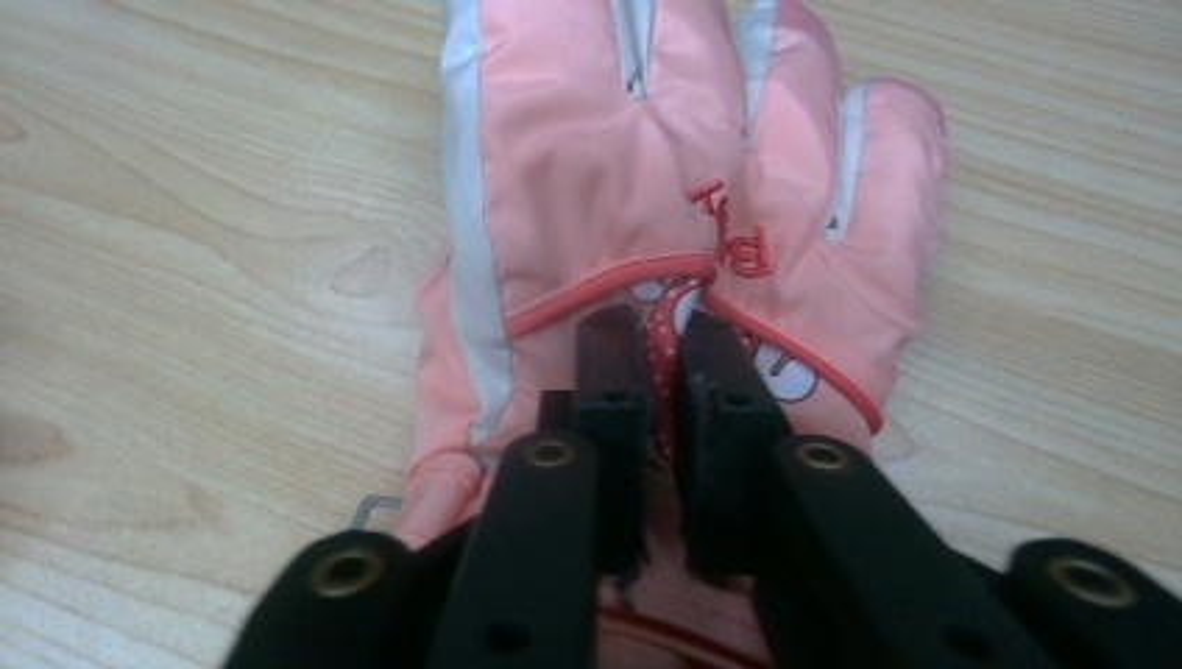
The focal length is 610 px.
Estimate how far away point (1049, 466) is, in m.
0.120
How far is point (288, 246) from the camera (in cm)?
14.2
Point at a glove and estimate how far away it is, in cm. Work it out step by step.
Position in the image: (592, 112)
Edge pixels: (445, 261), (692, 286)
Size in the image = √((692 - 445)² + (286 - 261)²) = 248 px
Physical size ≈ 4.0 cm
Distance = focal length × physical size / size in the image = 610 × 4.0 / 248 = 9.8 cm
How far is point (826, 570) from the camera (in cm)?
5.7
